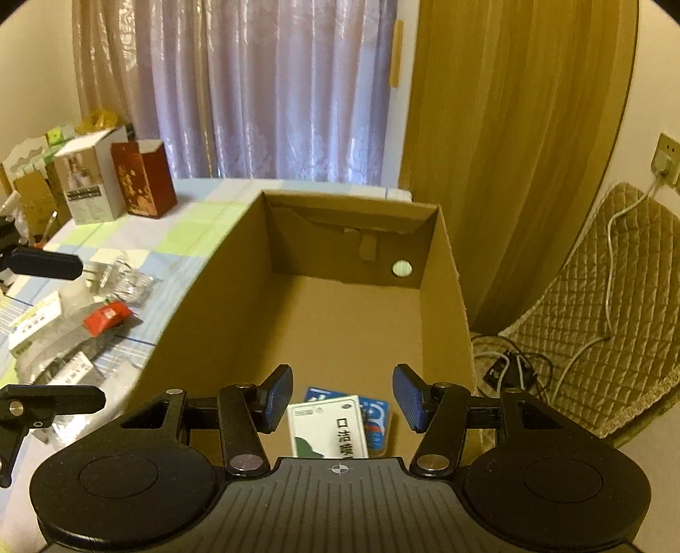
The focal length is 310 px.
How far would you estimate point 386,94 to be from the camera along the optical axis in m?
1.15

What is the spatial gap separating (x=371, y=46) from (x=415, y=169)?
86.1 centimetres

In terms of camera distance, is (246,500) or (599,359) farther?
(599,359)

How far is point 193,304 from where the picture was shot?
235 millimetres

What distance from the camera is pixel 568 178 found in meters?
0.54

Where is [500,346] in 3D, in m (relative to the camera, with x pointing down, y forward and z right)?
(0.129, 0.723, 0.407)

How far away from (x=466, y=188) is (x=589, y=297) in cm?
35.3

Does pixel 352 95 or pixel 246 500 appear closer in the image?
pixel 246 500

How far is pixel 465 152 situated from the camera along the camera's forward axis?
557 millimetres

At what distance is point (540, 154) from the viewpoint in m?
0.52

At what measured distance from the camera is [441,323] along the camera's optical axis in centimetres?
27.9

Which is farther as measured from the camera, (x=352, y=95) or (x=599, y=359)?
(x=352, y=95)

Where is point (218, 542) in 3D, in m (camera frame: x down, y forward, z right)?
(0.038, 0.035, -0.018)

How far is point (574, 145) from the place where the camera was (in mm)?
487

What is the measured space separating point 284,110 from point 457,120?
1.03m

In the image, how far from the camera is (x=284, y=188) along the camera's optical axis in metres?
0.62

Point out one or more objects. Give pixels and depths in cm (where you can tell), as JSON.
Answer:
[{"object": "white flat box", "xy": [32, 326]}, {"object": "dark red carton", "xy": [143, 179], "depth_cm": 47.6}, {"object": "white carton", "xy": [92, 179], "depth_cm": 46.3}, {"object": "white-and-green rectangular medicine carton", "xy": [327, 428], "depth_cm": 22.0}, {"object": "blue blister-style packet", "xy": [376, 419], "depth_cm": 25.3}, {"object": "small red packet", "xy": [106, 317], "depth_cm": 32.2}]

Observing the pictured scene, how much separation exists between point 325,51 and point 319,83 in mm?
154
